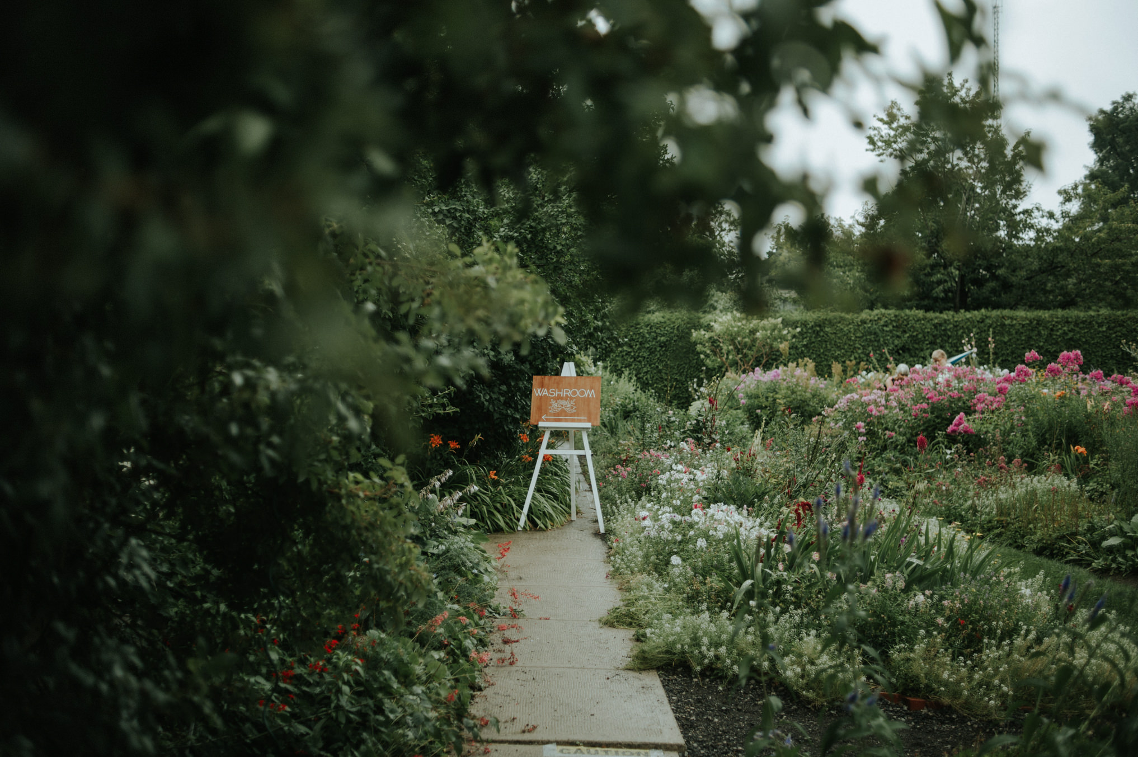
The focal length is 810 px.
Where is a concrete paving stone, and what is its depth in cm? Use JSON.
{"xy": [581, 707], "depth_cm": 376.8}
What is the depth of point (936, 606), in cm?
427.9
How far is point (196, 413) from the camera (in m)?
2.31
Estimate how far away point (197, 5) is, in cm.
148.5
